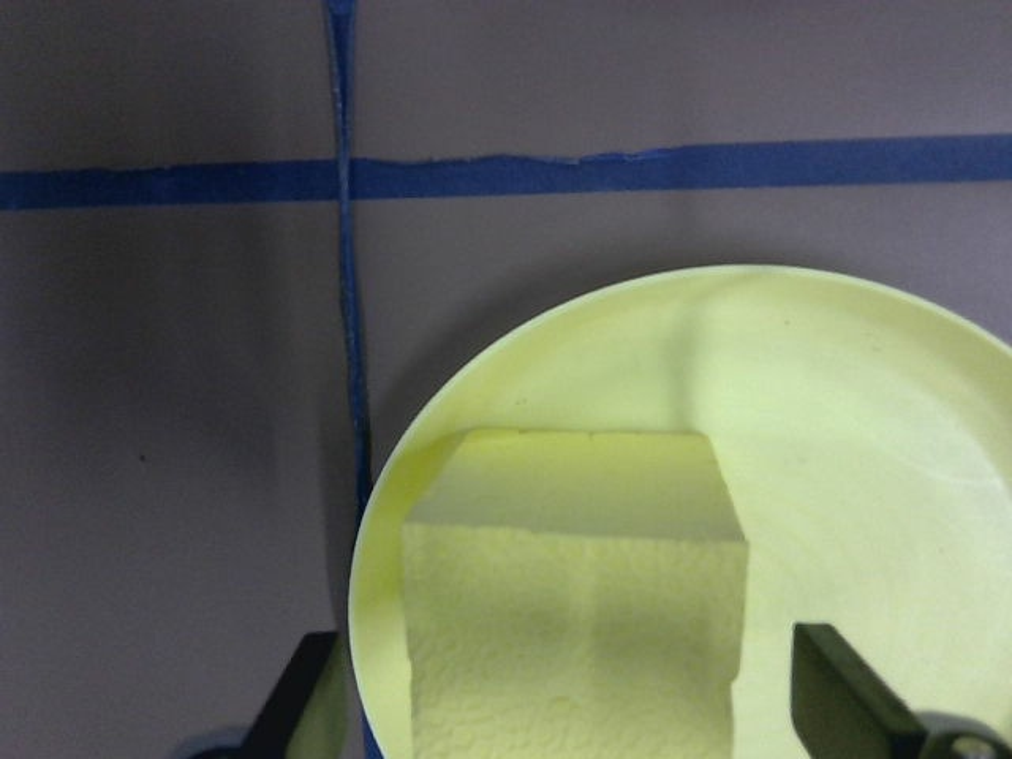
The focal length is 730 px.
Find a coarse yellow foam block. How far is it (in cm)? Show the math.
Pixel: (574, 560)
Endpoints: (404, 594), (743, 594)
Size in pixels = 743 - 404 = 339 px
Actual size ≈ 6.5 cm
Depth = focal length · actual size / size in pixels = 730 · 6.5 / 339 = 14.0 cm
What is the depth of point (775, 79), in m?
0.17
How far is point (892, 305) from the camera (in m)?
0.17
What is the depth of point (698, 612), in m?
0.14
